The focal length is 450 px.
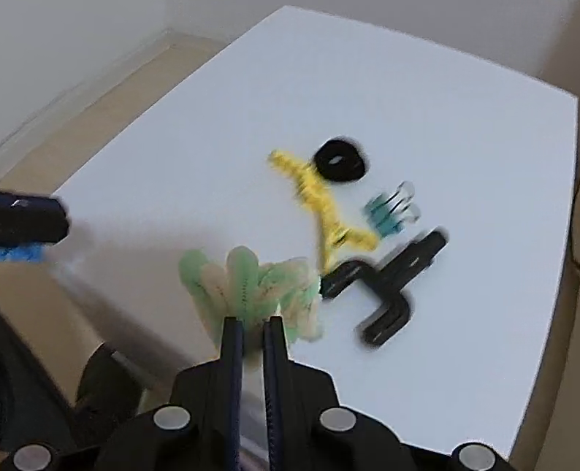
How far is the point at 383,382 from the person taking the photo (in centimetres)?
22.4

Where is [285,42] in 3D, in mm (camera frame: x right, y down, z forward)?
(-1, -196, 431)

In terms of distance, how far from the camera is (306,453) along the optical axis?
0.253 ft

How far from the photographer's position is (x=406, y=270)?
250 millimetres

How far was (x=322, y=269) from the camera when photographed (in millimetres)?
265

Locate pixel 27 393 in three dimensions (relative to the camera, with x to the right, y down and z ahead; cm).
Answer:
(-24.3, 15.2, 35.3)

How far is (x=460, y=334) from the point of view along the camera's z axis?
23.8 cm

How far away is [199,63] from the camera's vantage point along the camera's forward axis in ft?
4.292

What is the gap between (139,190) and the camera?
1.013ft

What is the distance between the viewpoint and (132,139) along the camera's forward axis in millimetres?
344

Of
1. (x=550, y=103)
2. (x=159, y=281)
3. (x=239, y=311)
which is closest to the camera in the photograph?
(x=239, y=311)

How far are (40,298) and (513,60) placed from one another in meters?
1.152

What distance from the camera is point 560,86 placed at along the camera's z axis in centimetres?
84.6

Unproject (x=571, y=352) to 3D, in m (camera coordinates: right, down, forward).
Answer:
(0.457, 0.189, 0.606)

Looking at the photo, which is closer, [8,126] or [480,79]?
[480,79]

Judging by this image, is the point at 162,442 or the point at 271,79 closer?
the point at 162,442

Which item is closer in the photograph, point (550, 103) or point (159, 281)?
point (159, 281)

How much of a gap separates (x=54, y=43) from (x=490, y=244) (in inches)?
47.12

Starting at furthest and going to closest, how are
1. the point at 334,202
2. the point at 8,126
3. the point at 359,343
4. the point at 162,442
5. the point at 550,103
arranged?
the point at 8,126 → the point at 550,103 → the point at 334,202 → the point at 359,343 → the point at 162,442

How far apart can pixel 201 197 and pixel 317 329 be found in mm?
169

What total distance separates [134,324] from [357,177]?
17.4cm

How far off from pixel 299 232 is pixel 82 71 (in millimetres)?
1160

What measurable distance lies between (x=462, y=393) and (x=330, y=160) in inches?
6.81
